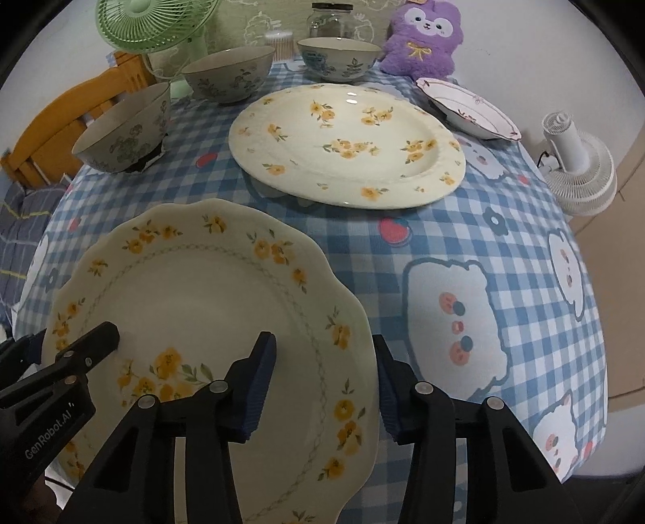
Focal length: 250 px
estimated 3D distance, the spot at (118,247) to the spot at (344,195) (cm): 15.1
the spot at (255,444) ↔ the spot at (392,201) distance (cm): 15.4
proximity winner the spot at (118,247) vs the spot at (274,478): spot at (274,478)
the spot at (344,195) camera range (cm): 13.9
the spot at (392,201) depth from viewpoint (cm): 13.9
